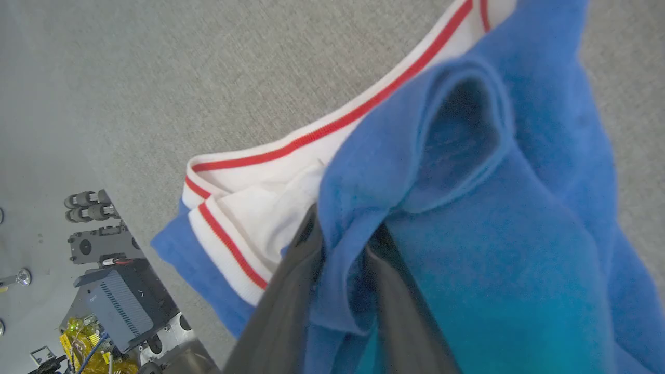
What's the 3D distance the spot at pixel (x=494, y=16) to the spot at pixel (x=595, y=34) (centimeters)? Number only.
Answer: 4.1
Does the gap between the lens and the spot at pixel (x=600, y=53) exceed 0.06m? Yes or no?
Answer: yes
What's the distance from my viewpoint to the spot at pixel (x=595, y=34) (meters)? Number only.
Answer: 0.096
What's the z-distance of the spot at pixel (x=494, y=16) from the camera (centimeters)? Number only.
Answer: 10.0
